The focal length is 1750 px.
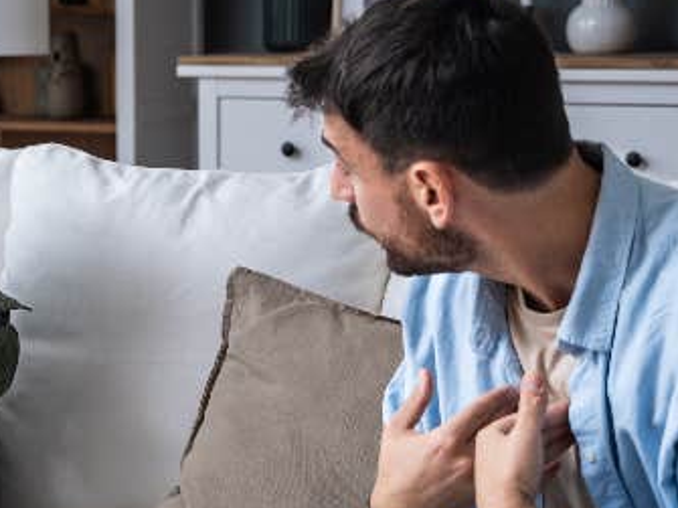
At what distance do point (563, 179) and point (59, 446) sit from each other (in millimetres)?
956

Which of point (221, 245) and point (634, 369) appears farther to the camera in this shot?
point (221, 245)

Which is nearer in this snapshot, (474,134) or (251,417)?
(474,134)

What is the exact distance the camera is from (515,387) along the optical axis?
4.95 ft

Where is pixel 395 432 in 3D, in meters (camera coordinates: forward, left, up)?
(1.52, -0.05, -0.15)

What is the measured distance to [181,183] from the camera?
91.0 inches

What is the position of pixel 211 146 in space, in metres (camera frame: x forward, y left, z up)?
(3.93, 0.29, 0.24)

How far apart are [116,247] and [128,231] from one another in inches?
1.0

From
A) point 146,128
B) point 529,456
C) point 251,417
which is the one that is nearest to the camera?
point 529,456

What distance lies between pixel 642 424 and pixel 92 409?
953 millimetres

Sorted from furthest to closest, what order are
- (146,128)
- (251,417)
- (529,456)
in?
(146,128) > (251,417) > (529,456)

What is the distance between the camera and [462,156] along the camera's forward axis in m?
1.42

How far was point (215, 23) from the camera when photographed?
4.46 m

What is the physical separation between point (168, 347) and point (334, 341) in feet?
0.90

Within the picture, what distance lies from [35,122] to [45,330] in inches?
83.9

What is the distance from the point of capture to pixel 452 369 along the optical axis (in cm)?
160

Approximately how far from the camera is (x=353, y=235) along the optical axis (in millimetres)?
2207

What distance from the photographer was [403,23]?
142 centimetres

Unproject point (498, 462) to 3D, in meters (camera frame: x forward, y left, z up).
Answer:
(1.41, -0.13, -0.17)

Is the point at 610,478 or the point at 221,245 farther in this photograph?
the point at 221,245

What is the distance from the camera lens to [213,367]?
2.12m

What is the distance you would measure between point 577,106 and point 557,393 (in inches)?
87.0

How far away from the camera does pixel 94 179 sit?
232 cm
